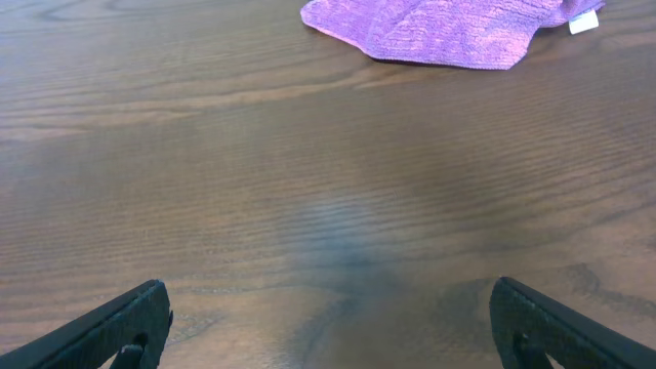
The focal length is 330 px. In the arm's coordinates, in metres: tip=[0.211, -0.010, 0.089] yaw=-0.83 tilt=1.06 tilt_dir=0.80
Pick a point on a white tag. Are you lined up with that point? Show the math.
White tag: pixel (584, 22)
Going straight down, the gripper lands at: (347, 359)
Gap right in the picture ≈ 0.228 m
Gap up in the picture ≈ 0.269 m
Picture right, in the arm's axes = (cos(yaw), sin(yaw)) = (cos(-0.83), sin(-0.83)) = (0.675, -0.738)
Picture up, in the arm's axes = (-sin(yaw), cos(yaw)) = (0.738, 0.675)
Move = gap right * picture right + gap up * picture up = 0.228 * (0.675, -0.738) + 0.269 * (0.738, 0.675) = (0.352, 0.013) m
Goal = tip + move = (0.211, -0.010) + (0.352, 0.013) = (0.563, 0.003) m
Length of the move = sqrt(0.352^2 + 0.013^2) = 0.352 m
Lined up (within 0.02 m)? 0.352 >= 0.02, so no
